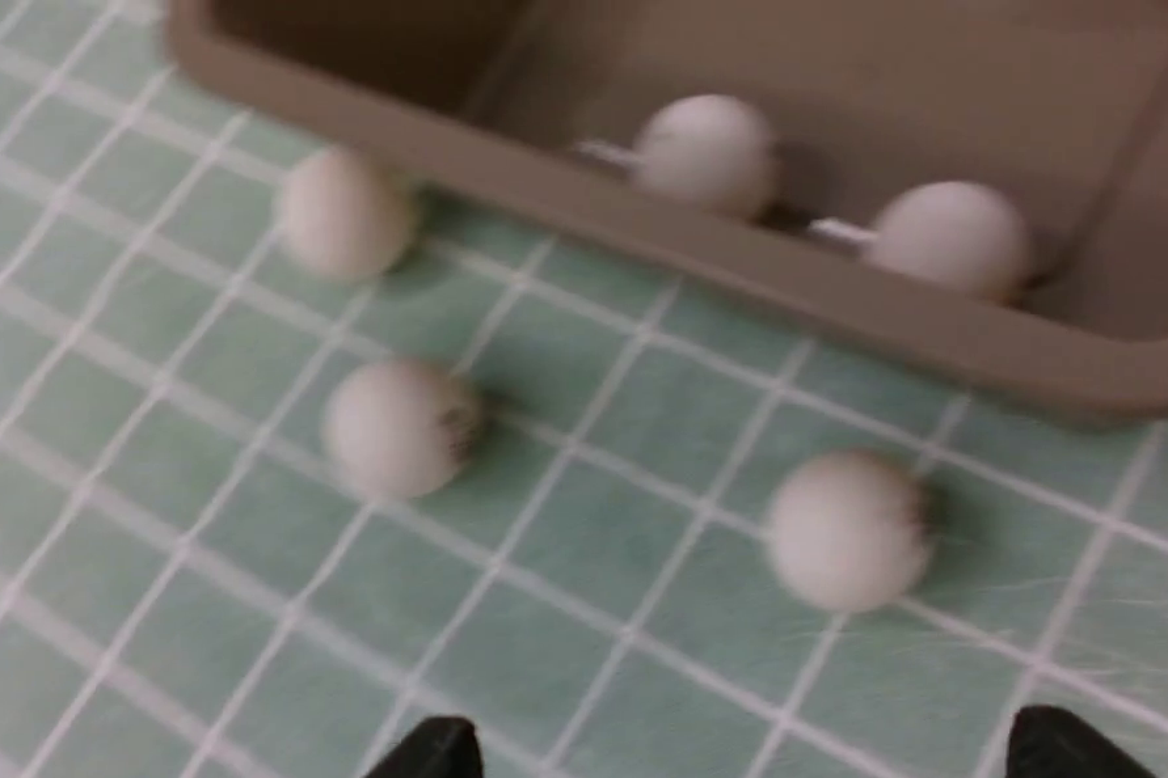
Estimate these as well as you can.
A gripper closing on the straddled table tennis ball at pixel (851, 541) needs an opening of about 0.04 metres.
